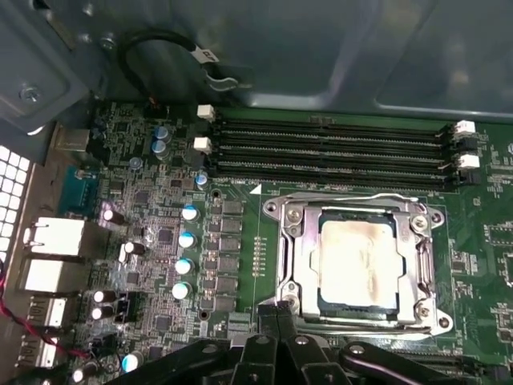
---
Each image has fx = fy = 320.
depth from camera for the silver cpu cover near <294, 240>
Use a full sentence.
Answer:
From where the picture was taken, the silver cpu cover near <294, 240> is about 17.3 centimetres away.
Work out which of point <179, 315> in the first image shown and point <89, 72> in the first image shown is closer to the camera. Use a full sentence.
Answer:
Checking point <179, 315> in the first image shown against point <89, 72> in the first image shown, the one with less depth is point <89, 72> in the first image shown.
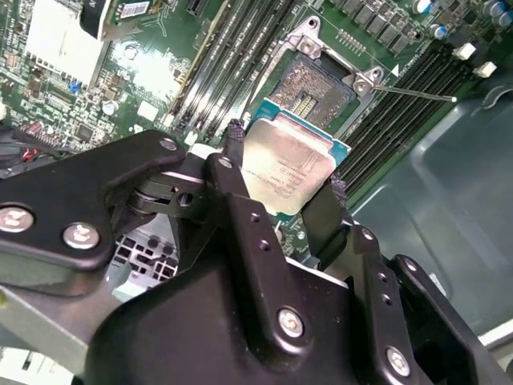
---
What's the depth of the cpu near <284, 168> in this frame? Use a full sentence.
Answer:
Looking through the camera, the cpu near <284, 168> is about 14.4 centimetres away.
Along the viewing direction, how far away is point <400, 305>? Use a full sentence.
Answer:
The depth of point <400, 305> is 8.6 centimetres.
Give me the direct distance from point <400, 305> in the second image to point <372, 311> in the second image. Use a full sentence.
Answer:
Taking depth into account, point <400, 305> in the second image and point <372, 311> in the second image are 1.4 centimetres apart.
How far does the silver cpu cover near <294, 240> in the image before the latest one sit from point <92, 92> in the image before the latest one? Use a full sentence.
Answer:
The vector from point <92, 92> in the image before the latest one to the silver cpu cover near <294, 240> in the image before the latest one has a length of 12.6 centimetres.
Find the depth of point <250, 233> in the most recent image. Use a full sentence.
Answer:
The photo places point <250, 233> in the most recent image at a depth of 7.9 centimetres.
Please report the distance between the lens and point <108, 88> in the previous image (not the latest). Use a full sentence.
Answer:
From the lens, point <108, 88> in the previous image (not the latest) is about 18.5 centimetres away.
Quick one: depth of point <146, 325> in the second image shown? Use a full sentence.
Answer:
From where the picture was taken, point <146, 325> in the second image shown is about 5.5 centimetres away.
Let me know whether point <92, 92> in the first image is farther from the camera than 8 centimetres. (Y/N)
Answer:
Y.
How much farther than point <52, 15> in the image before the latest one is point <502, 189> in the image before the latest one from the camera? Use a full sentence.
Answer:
The offset in depth of point <502, 189> in the image before the latest one relative to point <52, 15> in the image before the latest one is 6.8 centimetres.
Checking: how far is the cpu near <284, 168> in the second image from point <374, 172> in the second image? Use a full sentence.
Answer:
The Euclidean distance from the cpu near <284, 168> in the second image to point <374, 172> in the second image measures 13.9 centimetres.
